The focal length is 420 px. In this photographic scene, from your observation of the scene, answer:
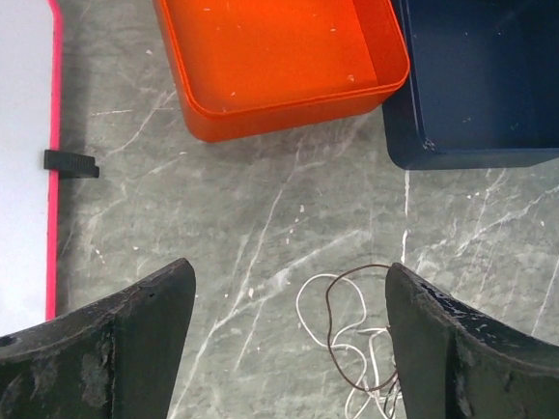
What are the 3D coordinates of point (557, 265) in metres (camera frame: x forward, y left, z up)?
(0.414, -0.291, -0.058)

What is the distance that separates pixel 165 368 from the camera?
0.384ft

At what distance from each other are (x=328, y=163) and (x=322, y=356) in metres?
0.167

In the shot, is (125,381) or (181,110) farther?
(181,110)

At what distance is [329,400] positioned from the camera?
0.340 meters

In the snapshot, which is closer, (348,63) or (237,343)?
(237,343)

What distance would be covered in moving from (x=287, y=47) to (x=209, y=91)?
84 millimetres

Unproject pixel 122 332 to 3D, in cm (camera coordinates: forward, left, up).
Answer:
(9.0, 3.3, -2.6)

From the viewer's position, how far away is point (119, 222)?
325mm

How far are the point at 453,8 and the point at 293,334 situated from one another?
1.210ft

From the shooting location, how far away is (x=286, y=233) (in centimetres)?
35.3

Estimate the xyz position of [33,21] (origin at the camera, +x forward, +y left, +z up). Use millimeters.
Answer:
(281, 159, 122)

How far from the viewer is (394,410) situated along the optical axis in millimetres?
351

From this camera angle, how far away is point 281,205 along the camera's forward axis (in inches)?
14.03

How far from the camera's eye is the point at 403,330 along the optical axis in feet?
0.378

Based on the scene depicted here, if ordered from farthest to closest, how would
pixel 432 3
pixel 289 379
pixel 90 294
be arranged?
pixel 432 3 > pixel 289 379 > pixel 90 294

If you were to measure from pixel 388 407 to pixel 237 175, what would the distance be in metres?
0.238

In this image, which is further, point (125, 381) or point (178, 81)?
point (178, 81)

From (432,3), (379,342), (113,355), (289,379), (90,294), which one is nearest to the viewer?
(113,355)

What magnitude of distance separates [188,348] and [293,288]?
0.094 metres

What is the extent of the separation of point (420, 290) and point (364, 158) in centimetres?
28.6

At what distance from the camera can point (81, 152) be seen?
327mm

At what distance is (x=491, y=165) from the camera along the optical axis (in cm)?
39.8
